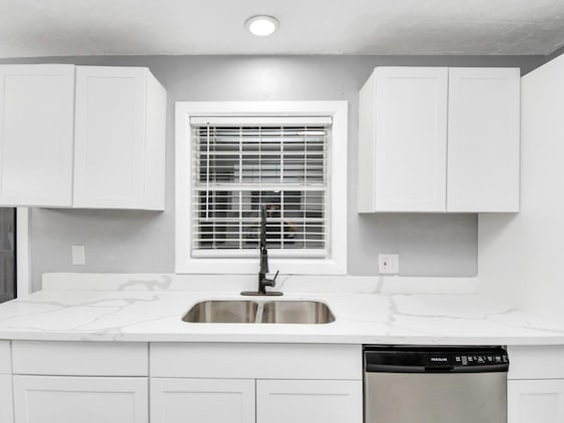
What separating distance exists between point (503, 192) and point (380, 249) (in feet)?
2.30

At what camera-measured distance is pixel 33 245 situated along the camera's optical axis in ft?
6.96

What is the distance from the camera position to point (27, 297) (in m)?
1.95

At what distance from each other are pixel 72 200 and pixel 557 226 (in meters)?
2.27

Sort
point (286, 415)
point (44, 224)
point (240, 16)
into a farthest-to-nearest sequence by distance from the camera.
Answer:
point (44, 224)
point (240, 16)
point (286, 415)

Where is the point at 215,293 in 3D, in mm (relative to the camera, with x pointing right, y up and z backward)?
(-399, -491, -2107)

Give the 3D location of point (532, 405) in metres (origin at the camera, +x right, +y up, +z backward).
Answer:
(1.03, -0.80, -1.48)

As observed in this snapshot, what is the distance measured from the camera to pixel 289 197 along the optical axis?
2.24m

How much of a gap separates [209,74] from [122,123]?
2.11 ft

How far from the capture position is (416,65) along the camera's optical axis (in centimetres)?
215

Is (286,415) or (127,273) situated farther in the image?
(127,273)

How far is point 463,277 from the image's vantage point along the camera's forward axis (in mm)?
2138

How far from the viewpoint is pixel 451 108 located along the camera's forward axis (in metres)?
1.80

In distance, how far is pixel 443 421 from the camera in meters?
1.45

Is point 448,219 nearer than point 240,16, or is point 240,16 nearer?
point 240,16

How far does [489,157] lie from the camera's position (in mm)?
1797

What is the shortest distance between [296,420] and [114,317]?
3.03ft

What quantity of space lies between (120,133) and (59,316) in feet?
3.05

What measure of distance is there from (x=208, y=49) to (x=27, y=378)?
6.16ft

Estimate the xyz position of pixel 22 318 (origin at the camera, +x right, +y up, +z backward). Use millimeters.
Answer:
(-1188, -488, -1578)

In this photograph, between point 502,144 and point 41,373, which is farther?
point 502,144

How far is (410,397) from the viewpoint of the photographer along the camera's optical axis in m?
1.45

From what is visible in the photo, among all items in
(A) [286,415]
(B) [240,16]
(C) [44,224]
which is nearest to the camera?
(A) [286,415]
